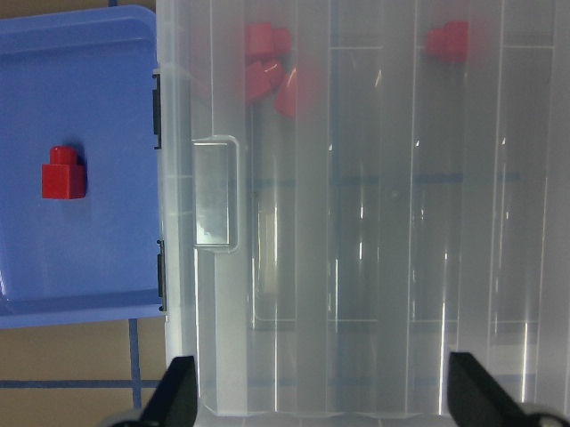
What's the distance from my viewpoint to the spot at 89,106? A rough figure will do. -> about 456 millimetres
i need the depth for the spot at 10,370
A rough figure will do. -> about 487 millimetres
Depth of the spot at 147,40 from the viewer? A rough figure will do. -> about 447 millimetres
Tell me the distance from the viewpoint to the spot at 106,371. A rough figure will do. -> about 484 millimetres
